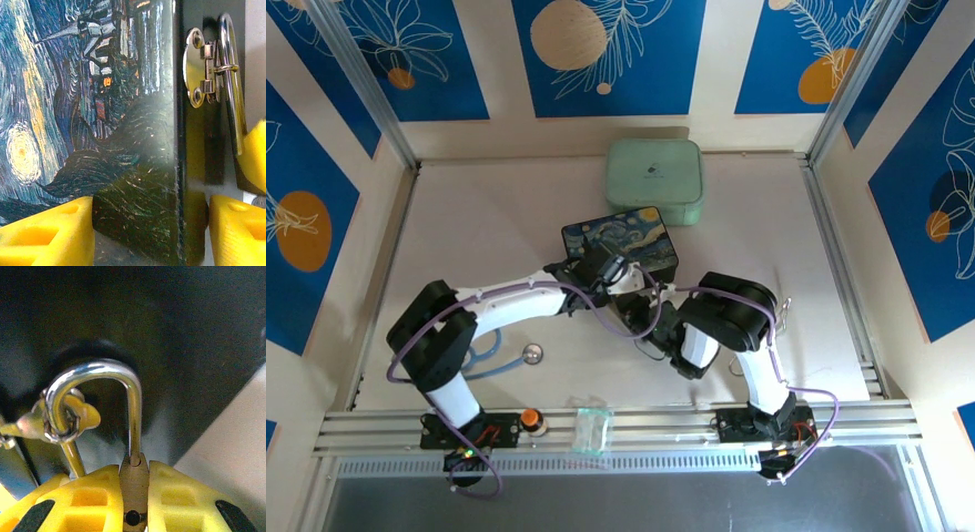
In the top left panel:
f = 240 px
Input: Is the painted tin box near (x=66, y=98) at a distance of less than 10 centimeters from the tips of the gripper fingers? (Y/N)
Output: Y
